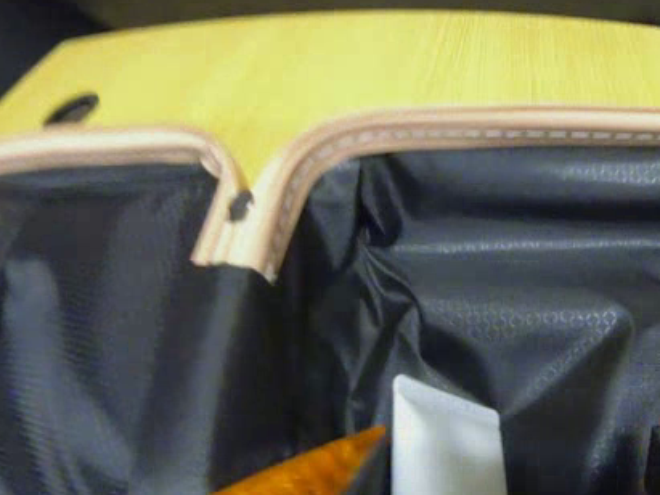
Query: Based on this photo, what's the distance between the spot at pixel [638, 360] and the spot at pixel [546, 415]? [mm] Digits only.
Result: 41
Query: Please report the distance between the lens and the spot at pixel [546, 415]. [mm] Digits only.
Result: 153
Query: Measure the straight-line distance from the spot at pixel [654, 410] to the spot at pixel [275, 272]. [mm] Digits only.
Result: 137
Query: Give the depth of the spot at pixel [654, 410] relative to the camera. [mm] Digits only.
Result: 140
